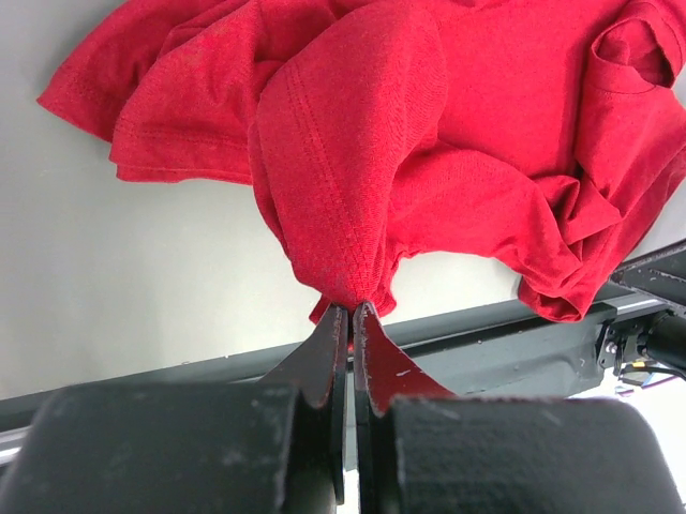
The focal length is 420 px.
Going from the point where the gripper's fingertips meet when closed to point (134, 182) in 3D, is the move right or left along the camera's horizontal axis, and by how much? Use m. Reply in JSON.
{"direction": "left", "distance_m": 0.118}

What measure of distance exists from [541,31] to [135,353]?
37.5 centimetres

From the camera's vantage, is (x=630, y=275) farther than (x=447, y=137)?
Yes

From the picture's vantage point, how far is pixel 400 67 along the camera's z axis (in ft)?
0.586

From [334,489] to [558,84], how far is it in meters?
0.363

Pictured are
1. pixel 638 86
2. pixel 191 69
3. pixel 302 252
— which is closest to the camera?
pixel 302 252

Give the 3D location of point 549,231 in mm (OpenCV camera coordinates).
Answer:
(166, -21, 344)

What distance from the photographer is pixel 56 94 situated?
208mm

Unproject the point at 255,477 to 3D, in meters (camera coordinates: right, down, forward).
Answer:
(-0.007, 0.016, 0.030)

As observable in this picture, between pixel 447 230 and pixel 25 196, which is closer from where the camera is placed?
pixel 25 196

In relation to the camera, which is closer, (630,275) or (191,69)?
(191,69)

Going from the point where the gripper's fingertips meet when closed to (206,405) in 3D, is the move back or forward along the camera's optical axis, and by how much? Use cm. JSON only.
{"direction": "back", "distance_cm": 11.6}

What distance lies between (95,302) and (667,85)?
483mm

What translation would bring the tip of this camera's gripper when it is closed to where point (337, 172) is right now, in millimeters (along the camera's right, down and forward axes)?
(-5, -50, 3)

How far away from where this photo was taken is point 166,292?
0.279m

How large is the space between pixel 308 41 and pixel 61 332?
0.773 ft

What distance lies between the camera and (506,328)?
0.436 meters

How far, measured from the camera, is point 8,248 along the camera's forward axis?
0.234 meters

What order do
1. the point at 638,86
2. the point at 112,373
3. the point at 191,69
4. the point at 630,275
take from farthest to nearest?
the point at 630,275, the point at 638,86, the point at 112,373, the point at 191,69

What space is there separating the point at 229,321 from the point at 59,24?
0.199m

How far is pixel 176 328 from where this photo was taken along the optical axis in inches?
11.43

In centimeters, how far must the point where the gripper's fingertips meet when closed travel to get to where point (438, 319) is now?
26.3

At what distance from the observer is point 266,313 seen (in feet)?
1.030

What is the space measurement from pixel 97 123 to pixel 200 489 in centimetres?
24.6

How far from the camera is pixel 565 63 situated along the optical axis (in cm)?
32.9

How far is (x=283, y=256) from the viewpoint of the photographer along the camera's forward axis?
0.303 metres

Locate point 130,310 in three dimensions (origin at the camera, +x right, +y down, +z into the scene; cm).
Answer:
(-14.3, 3.4, 27.3)
